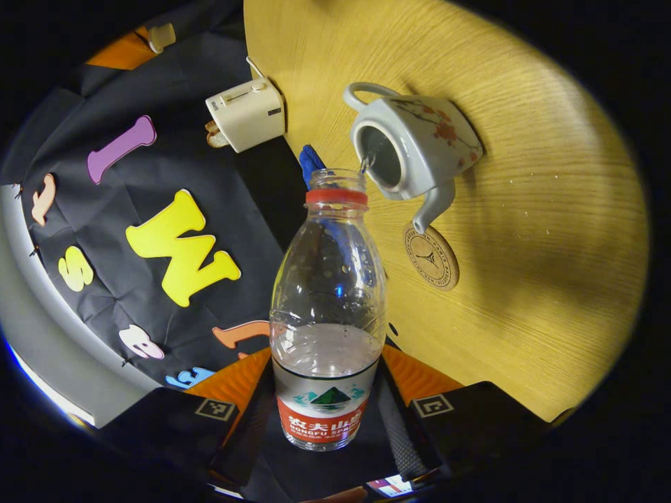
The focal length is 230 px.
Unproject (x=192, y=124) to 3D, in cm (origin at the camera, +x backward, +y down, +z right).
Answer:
(-46.4, -44.1, -42.1)

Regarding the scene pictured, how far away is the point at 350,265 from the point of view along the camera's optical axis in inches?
3.64

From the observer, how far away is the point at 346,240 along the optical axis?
94mm

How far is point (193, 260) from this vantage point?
56.1 cm

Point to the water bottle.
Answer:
[328,307]

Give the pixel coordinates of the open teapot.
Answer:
(415, 150)

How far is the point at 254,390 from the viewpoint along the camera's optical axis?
79 mm

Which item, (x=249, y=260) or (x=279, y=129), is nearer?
(x=279, y=129)

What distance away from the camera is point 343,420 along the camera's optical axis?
0.090 metres

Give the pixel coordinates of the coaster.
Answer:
(433, 257)

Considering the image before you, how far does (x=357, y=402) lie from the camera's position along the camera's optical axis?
0.092m

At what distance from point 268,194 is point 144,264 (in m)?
0.485

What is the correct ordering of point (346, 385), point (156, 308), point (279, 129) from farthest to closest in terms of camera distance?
1. point (156, 308)
2. point (279, 129)
3. point (346, 385)

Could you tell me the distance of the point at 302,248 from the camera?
0.095m

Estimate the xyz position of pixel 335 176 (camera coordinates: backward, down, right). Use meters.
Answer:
(-0.090, -0.036, 0.000)

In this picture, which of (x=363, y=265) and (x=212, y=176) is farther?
(x=212, y=176)

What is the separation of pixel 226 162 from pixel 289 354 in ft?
2.033

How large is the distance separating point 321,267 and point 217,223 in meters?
0.576

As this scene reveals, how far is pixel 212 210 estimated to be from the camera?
1.798ft

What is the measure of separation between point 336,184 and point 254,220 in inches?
21.26
